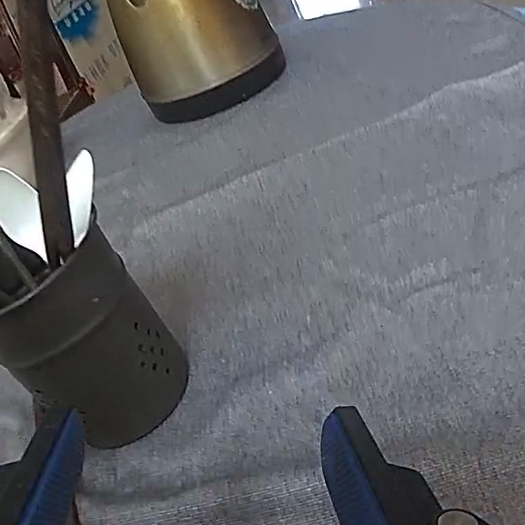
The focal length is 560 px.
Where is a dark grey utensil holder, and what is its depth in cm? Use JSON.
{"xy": [85, 338], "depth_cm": 22.6}
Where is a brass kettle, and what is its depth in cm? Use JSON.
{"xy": [196, 35], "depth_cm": 48.5}
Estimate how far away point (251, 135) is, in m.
0.460
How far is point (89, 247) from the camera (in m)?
0.221
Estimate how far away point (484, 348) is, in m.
0.213
